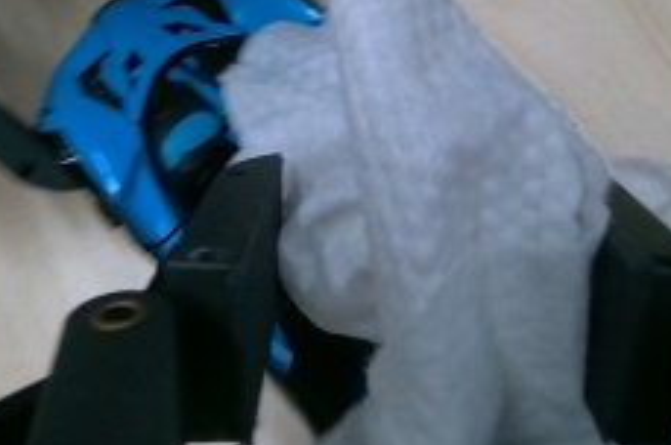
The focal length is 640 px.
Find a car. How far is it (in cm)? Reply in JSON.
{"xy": [142, 101], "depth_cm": 13.3}
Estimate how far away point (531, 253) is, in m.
0.08
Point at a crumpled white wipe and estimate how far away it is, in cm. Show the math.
Pixel: (429, 191)
Edges: (282, 274), (606, 224)
Apparent size = sqrt((606 - 282)^2 + (274 - 224)^2) = 328 px
Real size: about 4.5 cm
Depth = focal length * real size / apparent size = 640 * 4.5 / 328 = 8.8 cm
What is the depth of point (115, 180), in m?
0.13
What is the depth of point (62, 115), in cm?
13.7
